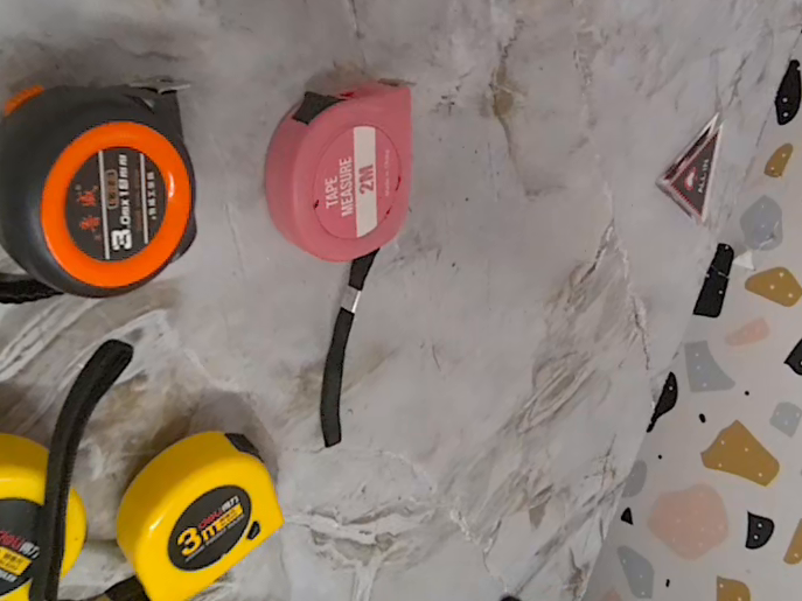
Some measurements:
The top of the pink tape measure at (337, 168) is 21 mm above the tabletop.
